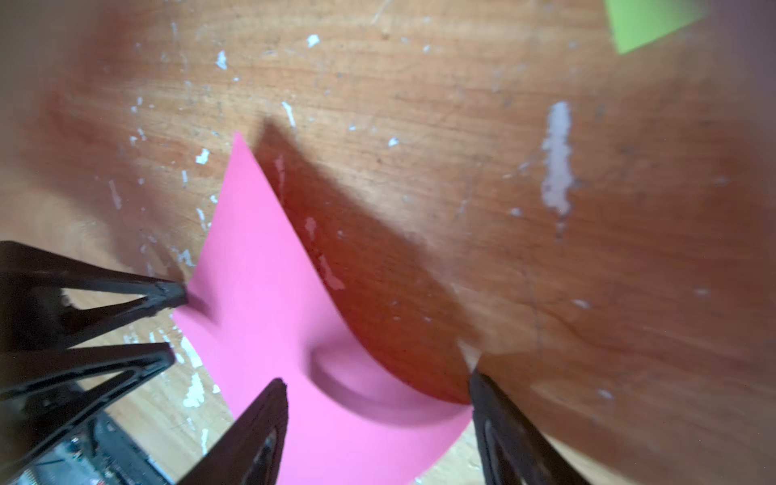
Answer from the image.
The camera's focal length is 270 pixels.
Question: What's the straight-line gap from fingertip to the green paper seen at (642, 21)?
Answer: The gap is 4.7 inches.

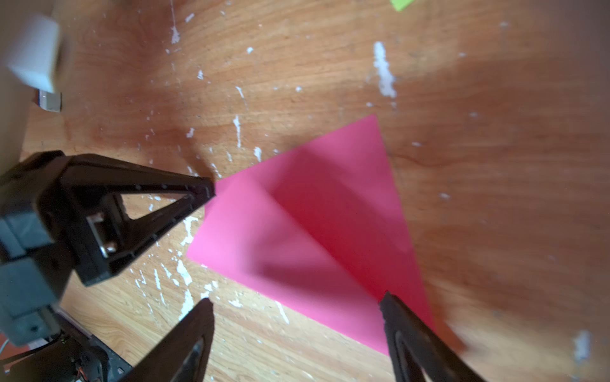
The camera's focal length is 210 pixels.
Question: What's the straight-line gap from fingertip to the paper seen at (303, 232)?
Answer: The gap is 2.0 inches.

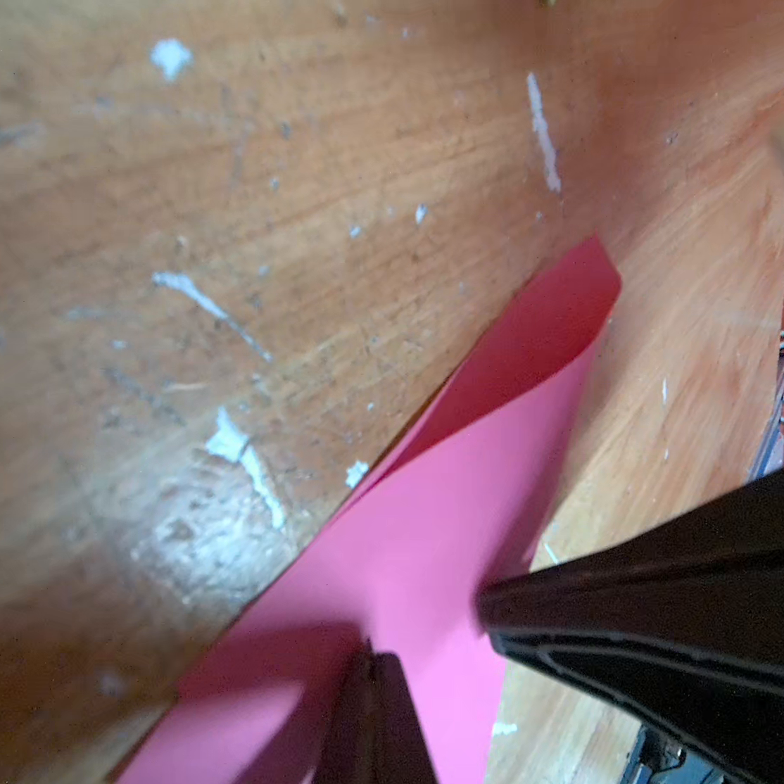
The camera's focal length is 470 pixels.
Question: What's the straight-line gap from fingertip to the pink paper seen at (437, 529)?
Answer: The gap is 1.3 inches.

